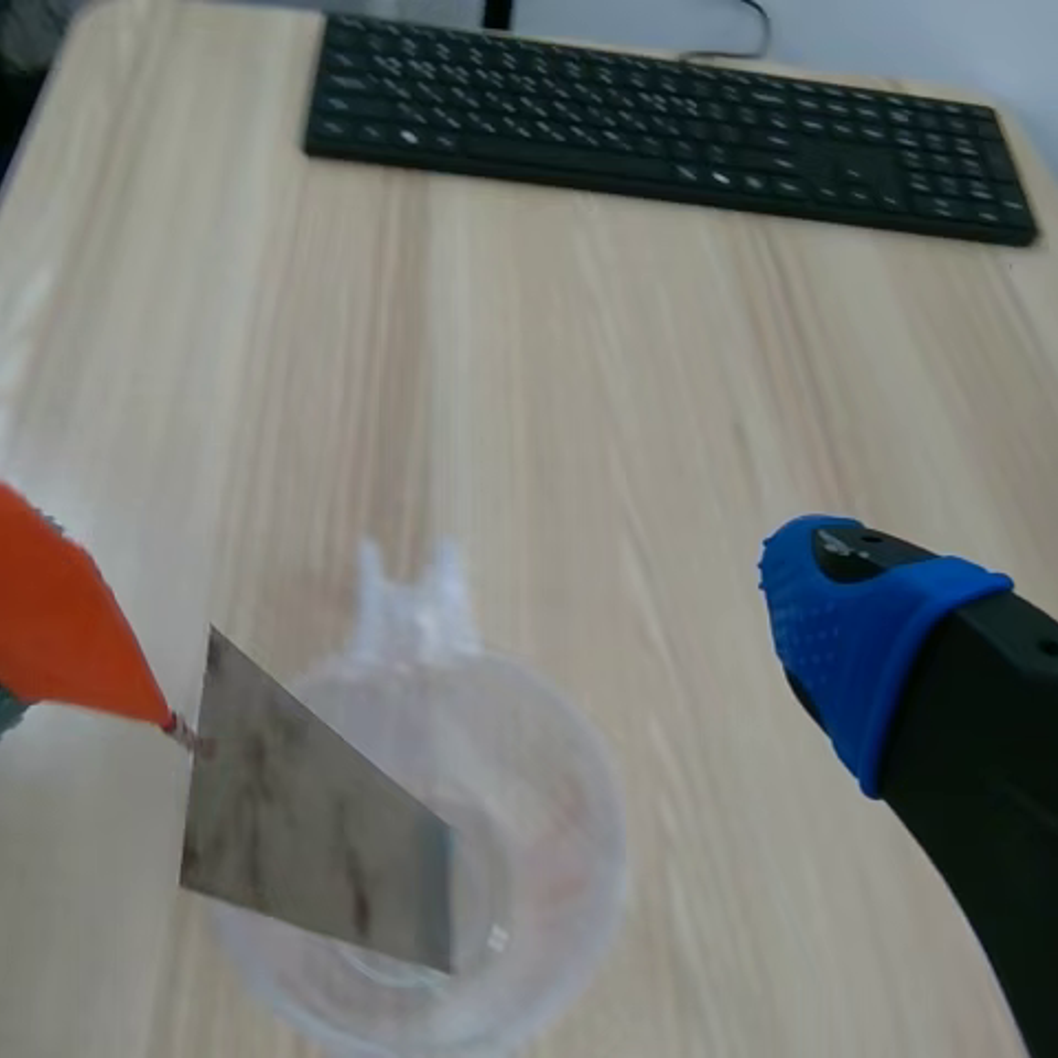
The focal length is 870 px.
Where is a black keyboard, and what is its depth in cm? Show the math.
Pixel: (662, 124)
Edge pixels: (314, 84), (1014, 173)
Span in pixels = √((1014 - 314)² + (173 - 84)²) = 706 px
True span ≈ 40.6 cm
Distance from the camera = focal length · true span / span in pixels = 870 · 40.6 / 706 = 50.0 cm
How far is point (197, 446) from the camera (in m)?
0.339
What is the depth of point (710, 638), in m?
0.323
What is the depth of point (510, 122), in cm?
46.1
